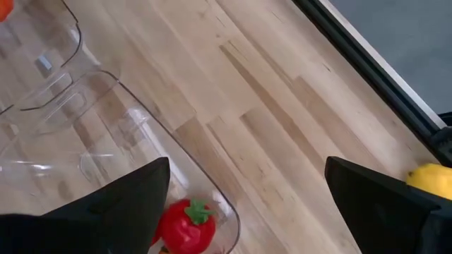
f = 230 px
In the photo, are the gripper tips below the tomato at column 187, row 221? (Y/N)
N.

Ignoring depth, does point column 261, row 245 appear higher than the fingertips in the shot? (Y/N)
N.

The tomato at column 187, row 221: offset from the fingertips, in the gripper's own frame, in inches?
Move the gripper 2.4 inches left, 5.7 inches down and 4.7 inches forward.

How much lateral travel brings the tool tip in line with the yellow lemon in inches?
From here, 9.4 inches right.

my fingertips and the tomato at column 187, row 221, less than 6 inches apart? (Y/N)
N

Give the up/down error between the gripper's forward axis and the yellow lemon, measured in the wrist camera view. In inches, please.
That's 4.0 inches down, gripper frame.

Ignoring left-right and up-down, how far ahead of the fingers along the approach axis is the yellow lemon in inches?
About 5.8 inches along the axis.

